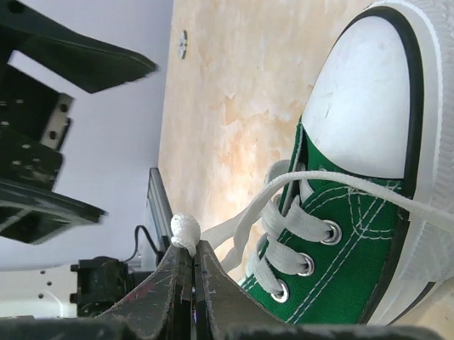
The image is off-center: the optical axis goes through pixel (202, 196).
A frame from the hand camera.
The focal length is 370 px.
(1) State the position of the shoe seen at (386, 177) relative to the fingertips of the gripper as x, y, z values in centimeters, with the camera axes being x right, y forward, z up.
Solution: (6.3, -3.1, 2.7)
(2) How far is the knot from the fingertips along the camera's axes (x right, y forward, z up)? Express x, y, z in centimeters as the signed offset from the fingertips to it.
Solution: (0.0, -1.8, 0.6)
